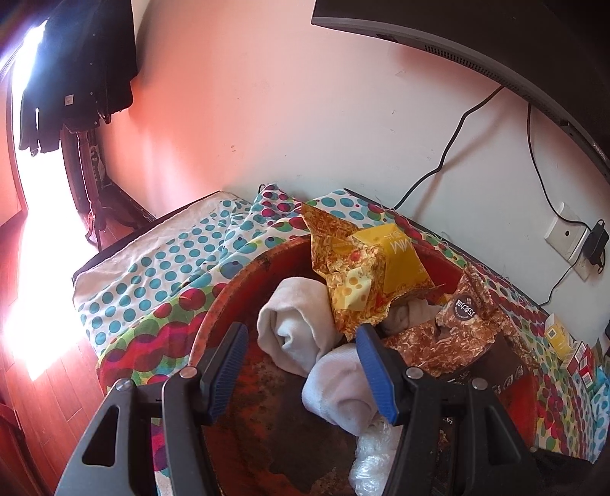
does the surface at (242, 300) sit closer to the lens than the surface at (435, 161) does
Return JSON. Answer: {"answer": true}
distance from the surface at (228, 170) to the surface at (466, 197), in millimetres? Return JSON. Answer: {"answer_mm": 588}
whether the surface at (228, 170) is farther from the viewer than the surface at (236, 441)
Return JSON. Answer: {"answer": true}
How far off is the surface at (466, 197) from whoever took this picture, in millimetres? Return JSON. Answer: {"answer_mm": 323}
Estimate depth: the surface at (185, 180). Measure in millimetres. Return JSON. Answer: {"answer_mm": 747}
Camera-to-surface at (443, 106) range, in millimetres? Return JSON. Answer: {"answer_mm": 268}
